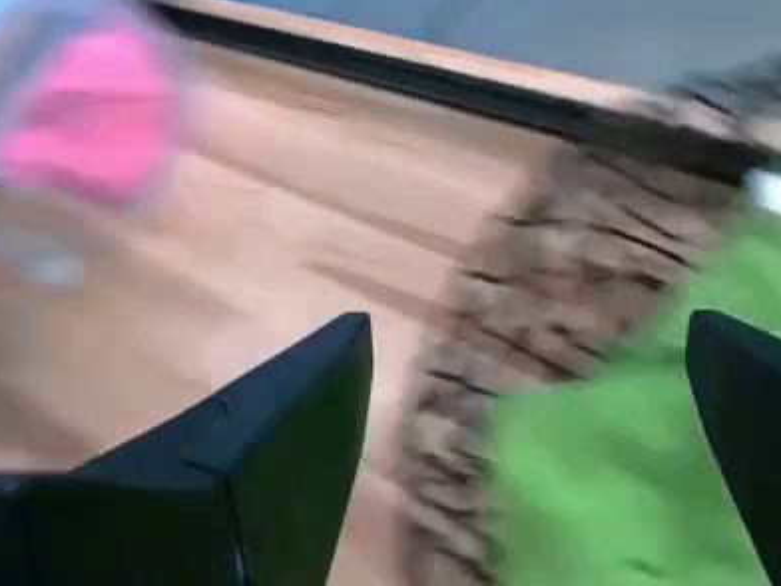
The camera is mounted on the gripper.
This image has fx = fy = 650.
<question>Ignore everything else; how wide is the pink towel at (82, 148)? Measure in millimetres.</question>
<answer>119 mm</answer>
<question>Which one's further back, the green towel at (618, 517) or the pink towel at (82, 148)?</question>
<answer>The pink towel</answer>
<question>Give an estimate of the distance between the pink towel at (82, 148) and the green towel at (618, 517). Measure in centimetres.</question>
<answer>46.6 cm</answer>
